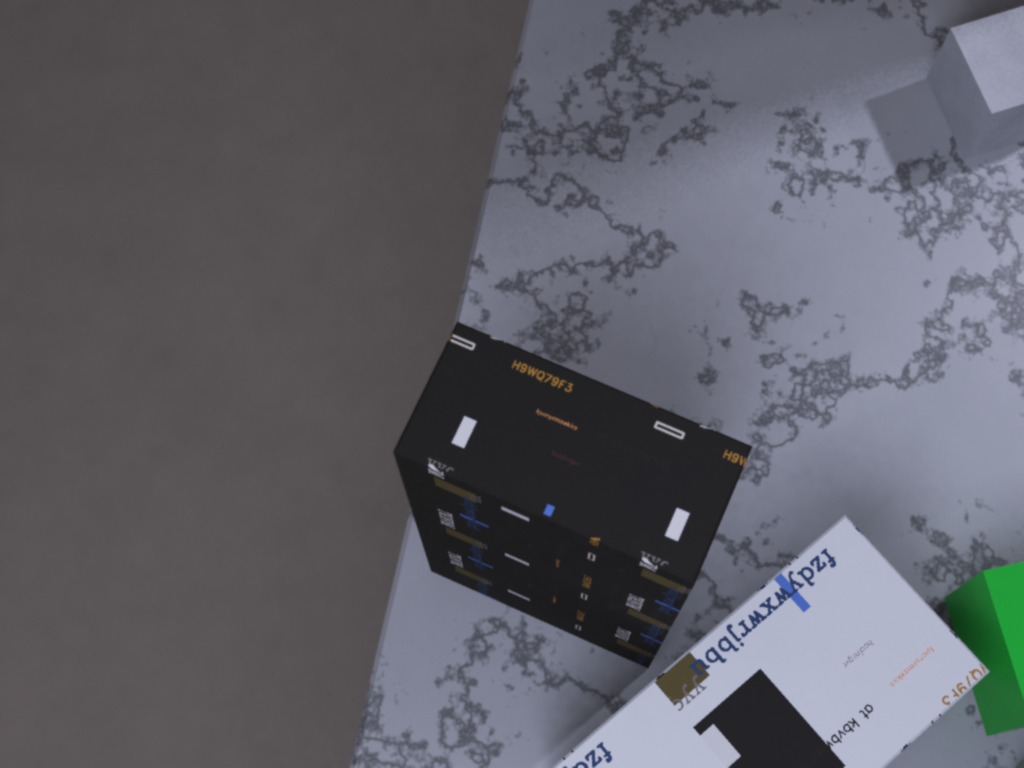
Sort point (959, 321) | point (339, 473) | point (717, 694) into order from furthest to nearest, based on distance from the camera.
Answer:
point (339, 473) → point (959, 321) → point (717, 694)

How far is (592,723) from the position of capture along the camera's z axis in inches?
21.50

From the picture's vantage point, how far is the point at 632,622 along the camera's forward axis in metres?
0.482

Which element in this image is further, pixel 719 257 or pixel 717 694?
pixel 719 257

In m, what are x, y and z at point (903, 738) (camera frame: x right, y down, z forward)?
(0.120, 0.109, 0.474)

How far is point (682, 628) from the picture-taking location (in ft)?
1.824

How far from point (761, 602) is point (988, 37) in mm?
246

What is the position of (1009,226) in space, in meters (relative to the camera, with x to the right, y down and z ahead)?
(0.195, -0.062, 0.603)

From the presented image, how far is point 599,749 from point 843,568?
97 millimetres

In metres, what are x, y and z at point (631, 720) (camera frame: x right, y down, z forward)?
(0.037, 0.104, 0.477)

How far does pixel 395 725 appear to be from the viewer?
1.793ft

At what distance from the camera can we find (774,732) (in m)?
0.475

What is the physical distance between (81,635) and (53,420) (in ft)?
0.611

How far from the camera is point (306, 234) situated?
1357 millimetres

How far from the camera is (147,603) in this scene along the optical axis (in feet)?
4.127

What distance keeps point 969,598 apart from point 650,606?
14.2cm

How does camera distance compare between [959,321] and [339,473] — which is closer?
[959,321]

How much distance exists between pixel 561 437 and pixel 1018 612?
7.50 inches

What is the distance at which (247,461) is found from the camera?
1294mm

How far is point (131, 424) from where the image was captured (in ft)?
4.282

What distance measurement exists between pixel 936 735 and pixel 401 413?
2.644 feet

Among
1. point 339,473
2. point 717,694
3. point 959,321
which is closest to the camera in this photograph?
point 717,694
